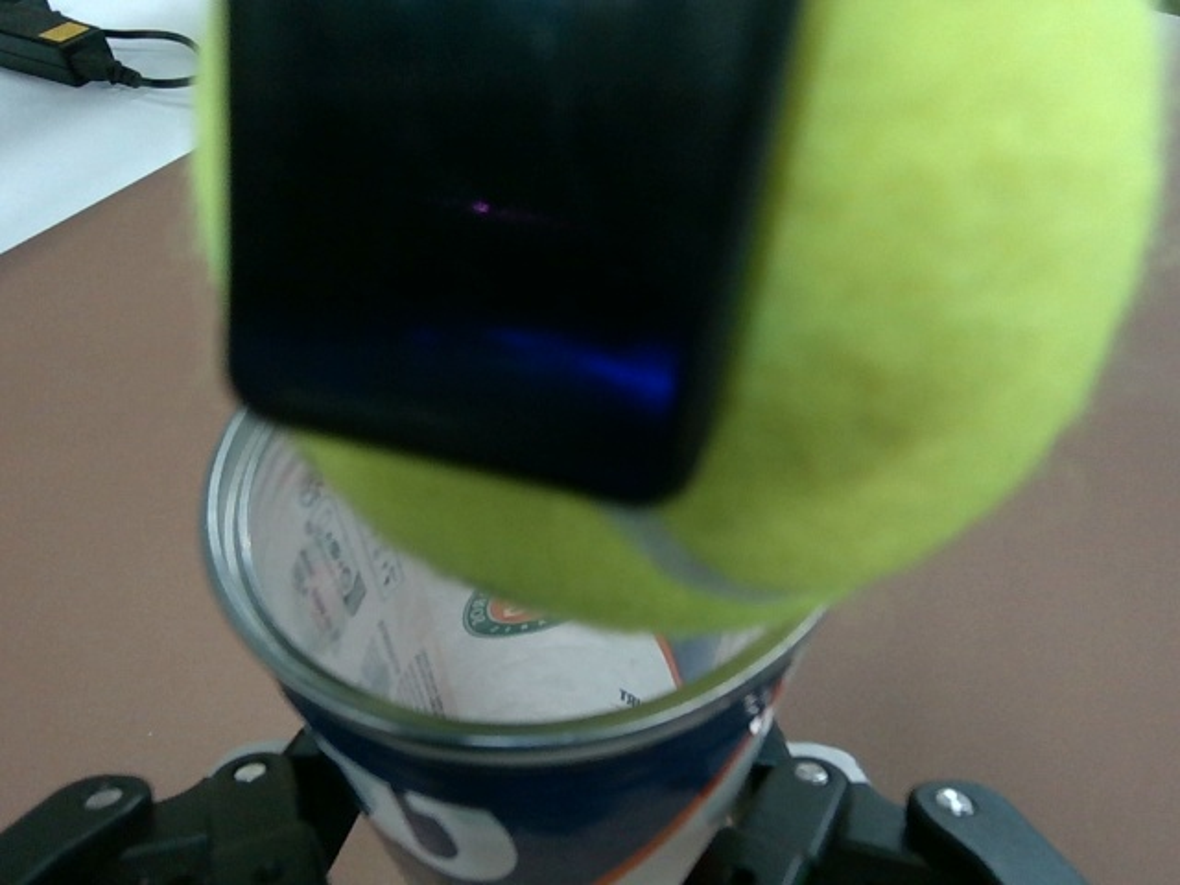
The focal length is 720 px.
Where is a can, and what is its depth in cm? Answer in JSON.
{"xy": [513, 745], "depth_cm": 8.1}
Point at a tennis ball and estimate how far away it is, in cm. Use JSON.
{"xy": [955, 220], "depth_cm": 5.7}
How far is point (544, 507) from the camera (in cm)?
7.1
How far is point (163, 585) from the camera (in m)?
0.288
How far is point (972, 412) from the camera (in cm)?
6.5
